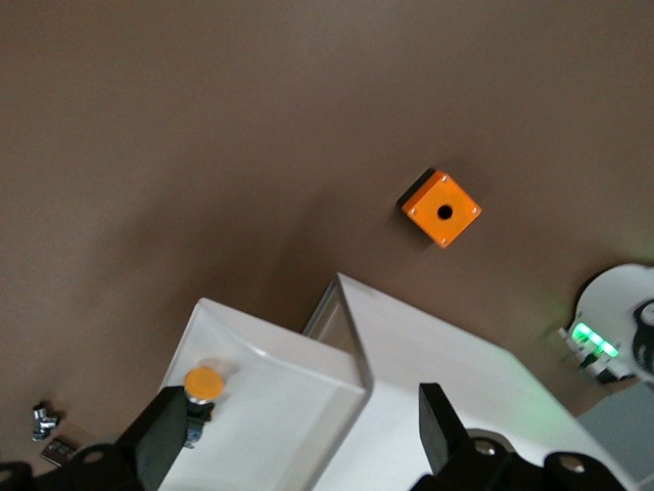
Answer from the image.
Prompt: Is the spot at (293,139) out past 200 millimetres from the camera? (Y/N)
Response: Y

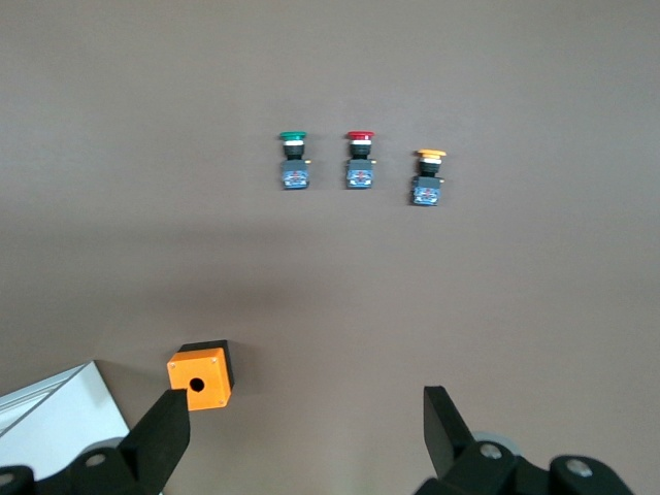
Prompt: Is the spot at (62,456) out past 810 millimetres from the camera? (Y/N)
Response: N

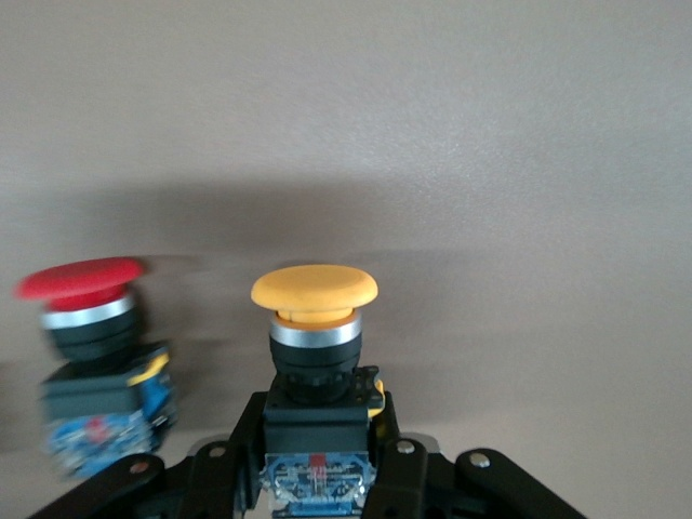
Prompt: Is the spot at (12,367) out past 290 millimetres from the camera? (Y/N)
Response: N

